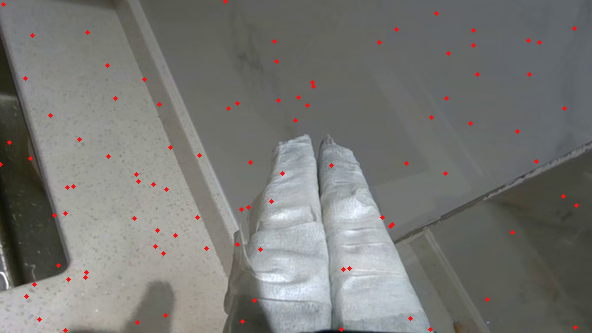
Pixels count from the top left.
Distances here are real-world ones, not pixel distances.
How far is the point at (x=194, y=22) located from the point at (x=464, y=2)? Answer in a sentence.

The 3D distance between the point at (x=194, y=22) and the point at (x=464, y=2) comes to 0.337m.

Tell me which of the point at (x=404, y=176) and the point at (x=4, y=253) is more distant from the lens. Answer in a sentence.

Depth comparison of the point at (x=404, y=176) and the point at (x=4, y=253): the farther is the point at (x=4, y=253).

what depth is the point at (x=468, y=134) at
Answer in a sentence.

By my estimate, the point at (x=468, y=134) is 0.275m from the camera.

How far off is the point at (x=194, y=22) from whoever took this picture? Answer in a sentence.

From where the picture was taken, the point at (x=194, y=22) is about 0.486m away.

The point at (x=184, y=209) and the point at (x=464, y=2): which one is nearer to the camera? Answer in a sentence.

Depth-wise, of the point at (x=184, y=209) and the point at (x=464, y=2), the nearer is the point at (x=464, y=2).

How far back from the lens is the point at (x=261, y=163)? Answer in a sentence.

Relative to the camera, the point at (x=261, y=163) sits at a depth of 0.425m.

